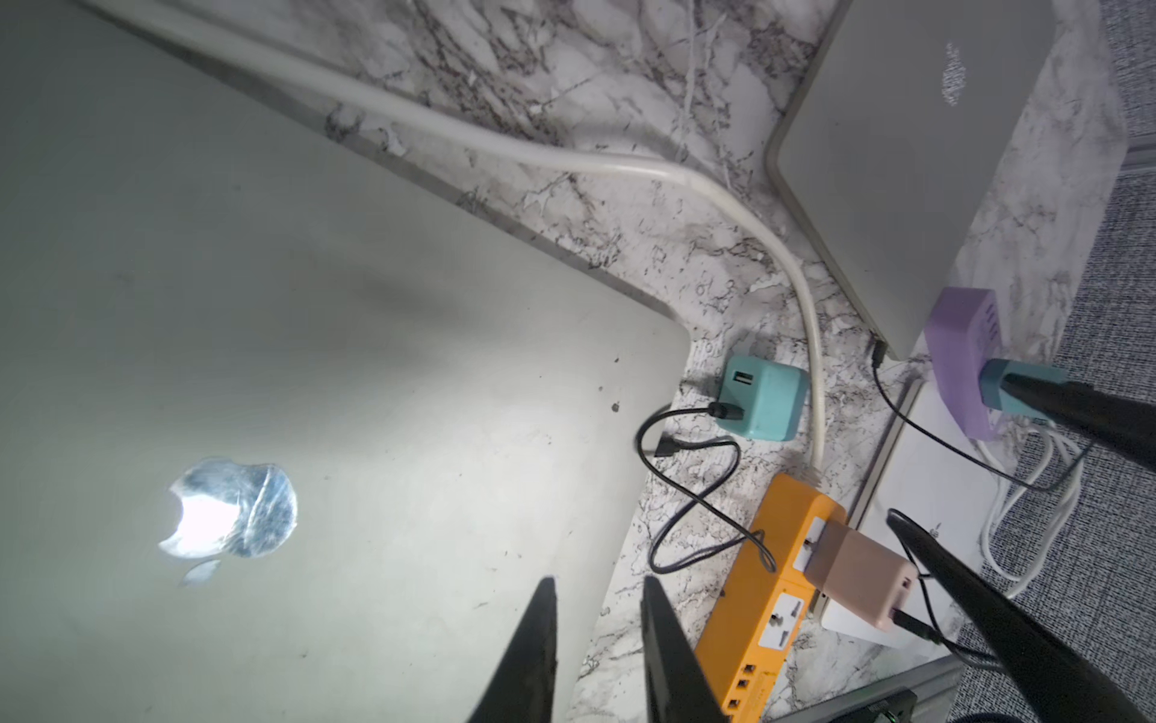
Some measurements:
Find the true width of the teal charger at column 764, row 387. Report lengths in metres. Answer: 0.045 m
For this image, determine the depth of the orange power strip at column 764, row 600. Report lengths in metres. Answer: I'd say 0.243 m.
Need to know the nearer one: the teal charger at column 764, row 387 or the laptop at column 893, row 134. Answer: The teal charger, by the look of it.
